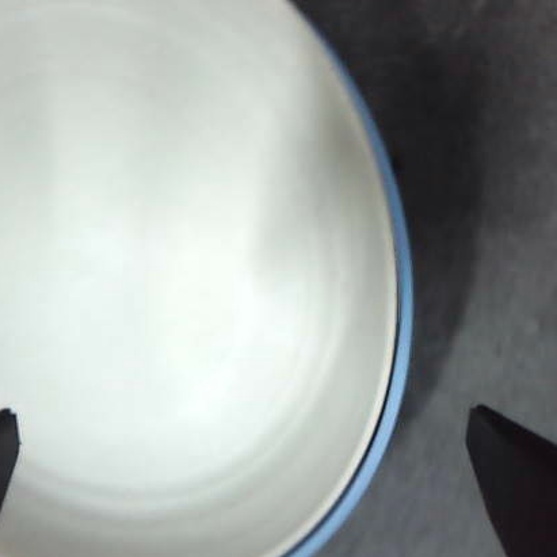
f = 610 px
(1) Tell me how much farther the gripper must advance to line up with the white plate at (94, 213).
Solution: 93 millimeters.
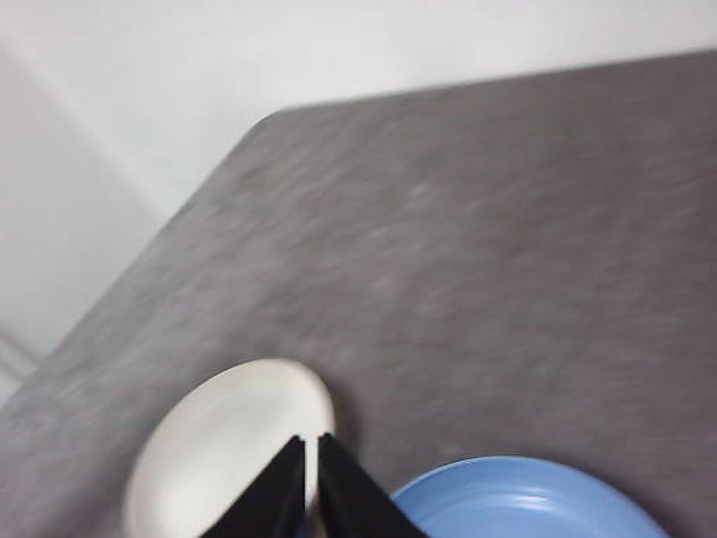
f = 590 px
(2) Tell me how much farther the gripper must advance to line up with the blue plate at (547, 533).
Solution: 176 millimeters.
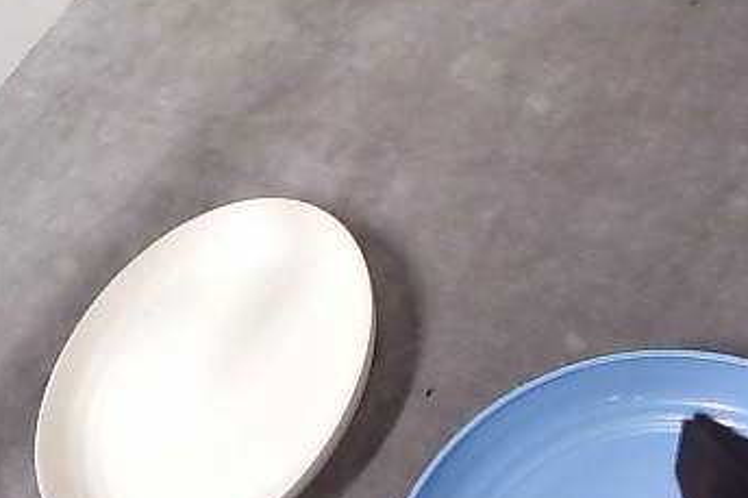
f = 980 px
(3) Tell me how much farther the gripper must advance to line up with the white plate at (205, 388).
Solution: 332 millimeters.
